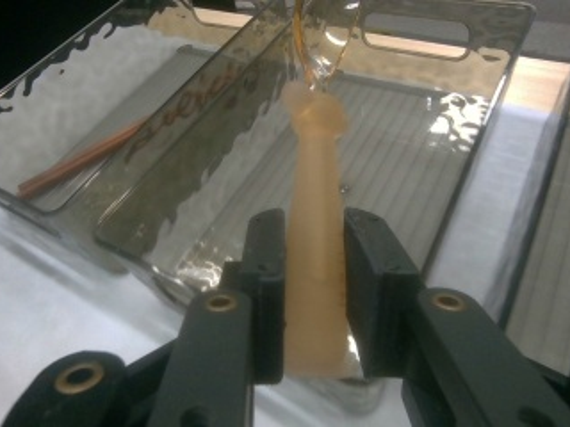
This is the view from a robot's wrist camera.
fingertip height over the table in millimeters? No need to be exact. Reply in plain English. The drop is 127 mm.
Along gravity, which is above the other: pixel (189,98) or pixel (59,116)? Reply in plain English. Pixel (189,98) is higher.
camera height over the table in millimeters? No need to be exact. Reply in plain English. The camera is at 223 mm.
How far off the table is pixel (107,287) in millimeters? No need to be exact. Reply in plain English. Its height is 0 mm.
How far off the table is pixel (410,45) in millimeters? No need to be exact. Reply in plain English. It's 35 mm up.
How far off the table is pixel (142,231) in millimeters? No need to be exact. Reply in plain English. It's 50 mm up.
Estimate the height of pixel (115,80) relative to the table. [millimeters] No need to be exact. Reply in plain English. It's 18 mm up.
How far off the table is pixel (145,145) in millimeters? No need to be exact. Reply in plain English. It's 66 mm up.
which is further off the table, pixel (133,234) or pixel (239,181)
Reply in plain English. Pixel (133,234) is higher.
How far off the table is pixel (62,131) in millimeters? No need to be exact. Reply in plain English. Its height is 17 mm.
